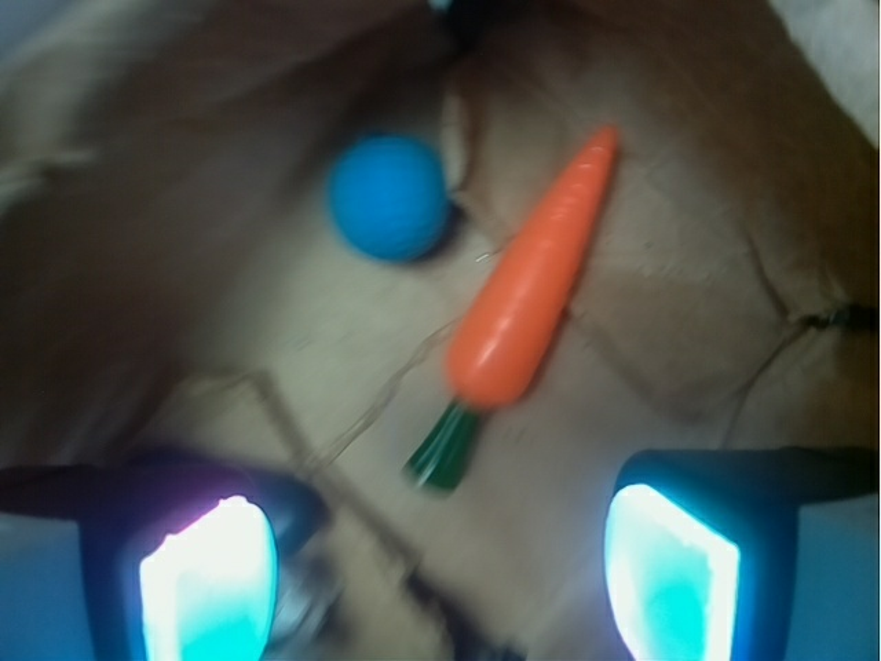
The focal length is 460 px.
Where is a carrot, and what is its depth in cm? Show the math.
Pixel: (532, 295)
Endpoints: (429, 481), (611, 128)
Apparent size = √((611 - 429)² + (481 - 128)²) = 397 px
Physical size ≈ 12.5 cm
Depth = focal length · physical size / apparent size = 460 · 12.5 / 397 = 14.5 cm
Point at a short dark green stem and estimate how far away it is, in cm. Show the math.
Pixel: (445, 448)
Endpoints: (421, 487), (477, 411)
Apparent size = √((477 - 421)² + (487 - 411)²) = 94 px
Physical size ≈ 3.1 cm
Depth = focal length · physical size / apparent size = 460 · 3.1 / 94 = 15.2 cm
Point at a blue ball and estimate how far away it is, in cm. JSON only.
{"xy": [390, 197], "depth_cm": 12.8}
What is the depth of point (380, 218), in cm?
13.0
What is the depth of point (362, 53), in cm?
13.5
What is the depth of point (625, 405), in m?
0.15
